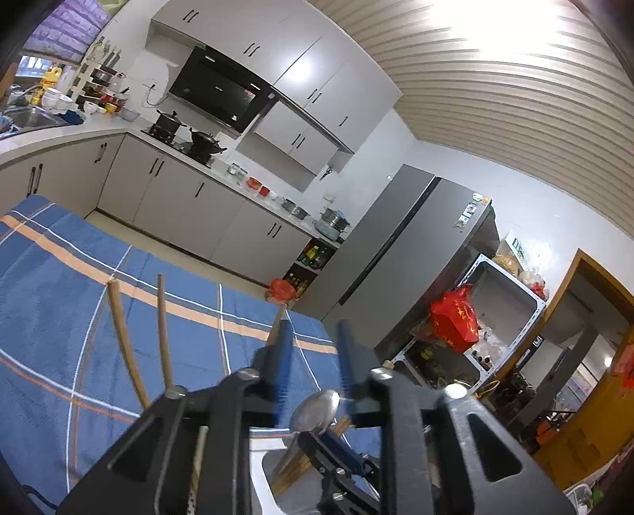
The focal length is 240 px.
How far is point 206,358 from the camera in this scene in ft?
1.059

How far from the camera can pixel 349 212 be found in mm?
3108

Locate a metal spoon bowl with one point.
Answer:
[317, 410]

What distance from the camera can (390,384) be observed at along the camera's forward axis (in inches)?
2.83

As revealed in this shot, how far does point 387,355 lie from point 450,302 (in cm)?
72.9

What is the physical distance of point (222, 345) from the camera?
0.370 m

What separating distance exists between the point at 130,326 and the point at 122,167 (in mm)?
1860

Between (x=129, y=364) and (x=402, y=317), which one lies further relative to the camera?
(x=402, y=317)

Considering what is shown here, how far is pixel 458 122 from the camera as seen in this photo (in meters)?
1.855

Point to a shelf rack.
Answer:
[495, 317]

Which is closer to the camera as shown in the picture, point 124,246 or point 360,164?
point 124,246

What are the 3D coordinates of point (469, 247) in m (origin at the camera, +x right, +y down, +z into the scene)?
(0.991, -0.111, 1.345)

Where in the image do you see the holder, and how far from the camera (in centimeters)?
(269, 471), 14.8 centimeters

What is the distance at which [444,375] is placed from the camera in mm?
1471

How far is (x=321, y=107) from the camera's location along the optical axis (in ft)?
6.270

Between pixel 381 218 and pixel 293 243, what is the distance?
906mm

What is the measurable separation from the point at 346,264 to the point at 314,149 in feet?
3.895

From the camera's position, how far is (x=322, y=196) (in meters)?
2.837

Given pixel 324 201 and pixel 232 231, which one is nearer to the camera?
pixel 232 231

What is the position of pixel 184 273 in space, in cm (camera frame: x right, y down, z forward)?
(-27.4, 1.8, 45.4)
